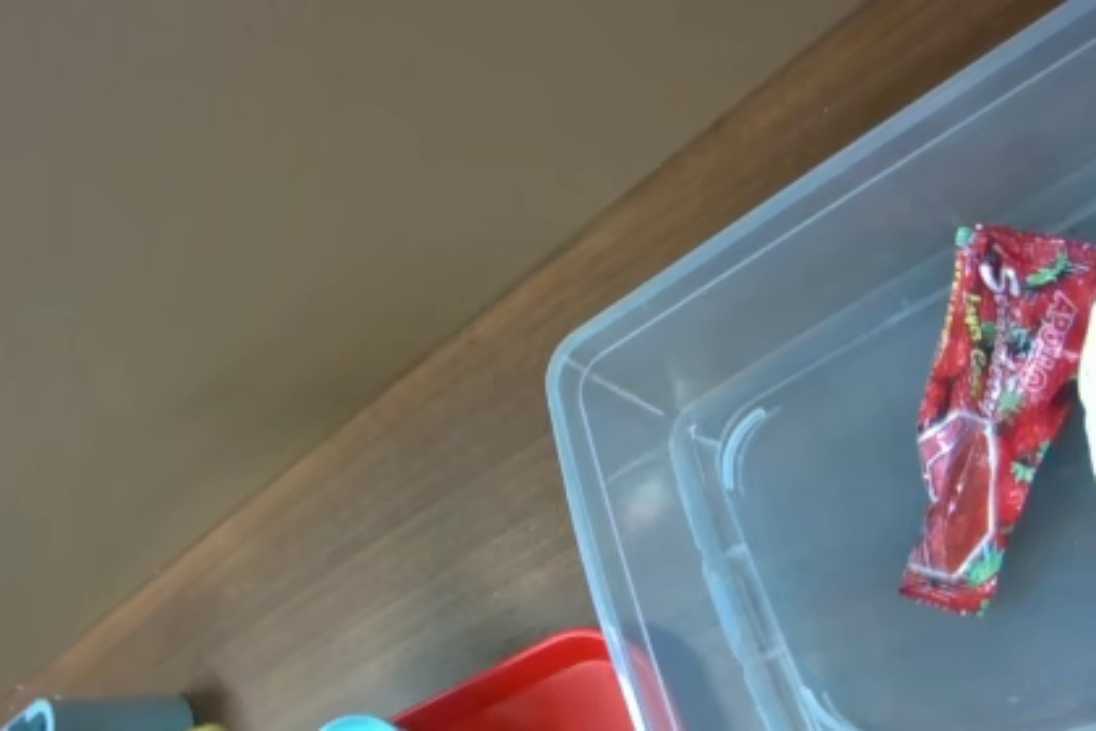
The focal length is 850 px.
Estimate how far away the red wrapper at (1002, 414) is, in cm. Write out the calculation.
Actual span ≈ 13.3 cm
Edge pixels: (954, 610), (1048, 235)
Apparent span = sqrt((1048 - 954)^2 + (610 - 235)^2) = 387 px
Distance = focal length * actual span / apparent span = 850 * 13.3 / 387 = 29.2 cm
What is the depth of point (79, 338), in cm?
45.1
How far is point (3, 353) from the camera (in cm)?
44.6
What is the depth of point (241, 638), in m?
0.600
